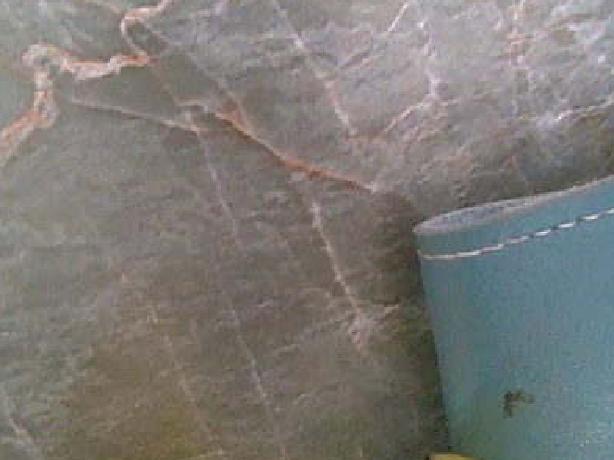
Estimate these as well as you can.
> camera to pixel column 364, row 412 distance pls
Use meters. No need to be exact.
Somewhere near 0.09 meters.
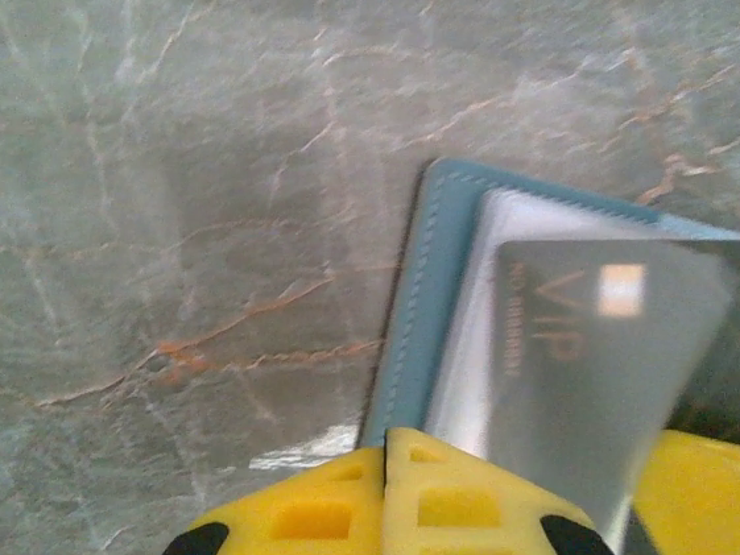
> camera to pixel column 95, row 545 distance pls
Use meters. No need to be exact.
Somewhere near 0.11 meters.
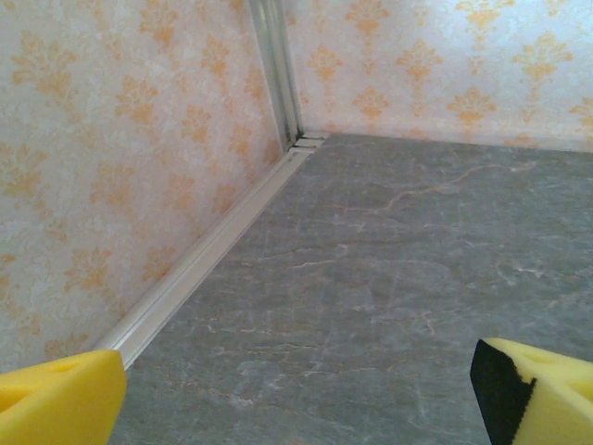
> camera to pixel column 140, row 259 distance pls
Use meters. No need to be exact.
Somewhere near 0.44 meters.
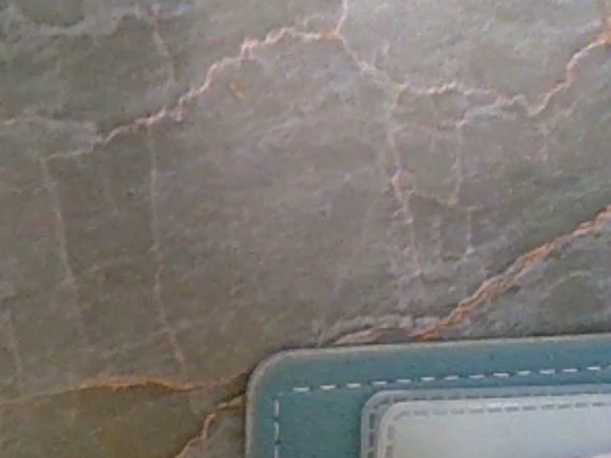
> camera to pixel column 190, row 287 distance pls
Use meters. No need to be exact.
Somewhere near 0.09 meters.
